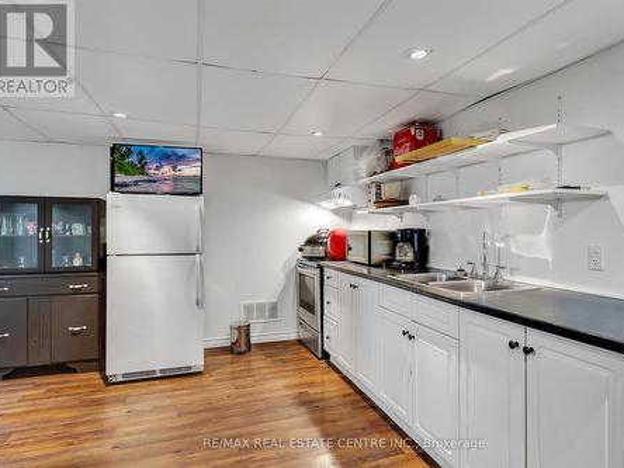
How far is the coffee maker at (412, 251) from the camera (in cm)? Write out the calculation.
Opposite edges: (410, 227), (410, 270)
True size ≈ 36.1 cm
Size in pixels = 270 - 227 = 43 px
Focal length ≈ 400 px
Distance = focal length · true size / size in pixels = 400 · 36.1 / 43 = 335.8 cm
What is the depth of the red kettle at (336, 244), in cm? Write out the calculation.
Opposite edges: (337, 228), (337, 260)
True size ≈ 36.1 cm
Size in pixels = 260 - 228 = 32 px
Distance = focal length · true size / size in pixels = 400 · 36.1 / 32 = 451.2 cm
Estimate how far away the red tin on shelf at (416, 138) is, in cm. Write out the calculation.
Opposite edges: (391, 145), (440, 128)
True size ≈ 41.4 cm
Size in pixels = √((440 - 391)² + (145 - 128)²) = 52 px
Distance = focal length · true size / size in pixels = 400 · 41.4 / 52 = 318.5 cm
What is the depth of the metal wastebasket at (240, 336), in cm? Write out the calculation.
Opposite edges: (240, 321), (241, 354)
True size ≈ 35.1 cm
Size in pixels = √((241 - 240)² + (354 - 321)²) = 33 px
Distance = focal length · true size / size in pixels = 400 · 35.1 / 33 = 425.5 cm
